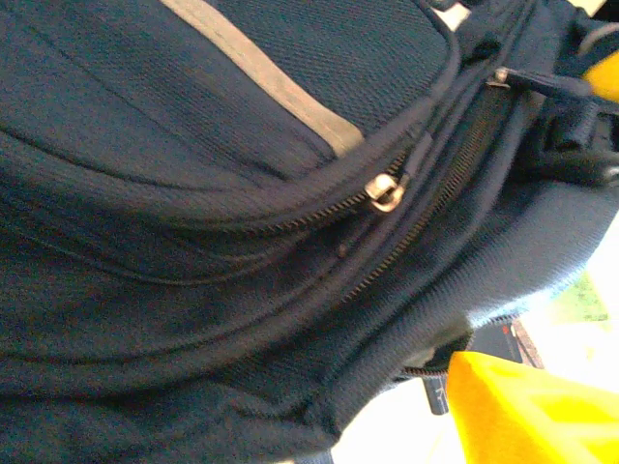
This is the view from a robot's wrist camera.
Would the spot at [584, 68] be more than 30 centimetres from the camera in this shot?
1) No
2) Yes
1)
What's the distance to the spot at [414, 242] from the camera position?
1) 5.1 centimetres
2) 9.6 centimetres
2)
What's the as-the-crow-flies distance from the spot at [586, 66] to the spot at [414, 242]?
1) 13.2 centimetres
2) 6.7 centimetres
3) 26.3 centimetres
1)
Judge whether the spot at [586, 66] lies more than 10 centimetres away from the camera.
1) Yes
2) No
1)
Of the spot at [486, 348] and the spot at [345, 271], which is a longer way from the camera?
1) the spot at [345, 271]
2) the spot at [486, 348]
2)
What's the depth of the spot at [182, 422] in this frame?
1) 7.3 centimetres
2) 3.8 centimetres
1)
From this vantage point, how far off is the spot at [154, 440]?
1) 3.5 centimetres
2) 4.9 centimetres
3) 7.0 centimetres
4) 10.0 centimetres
3)
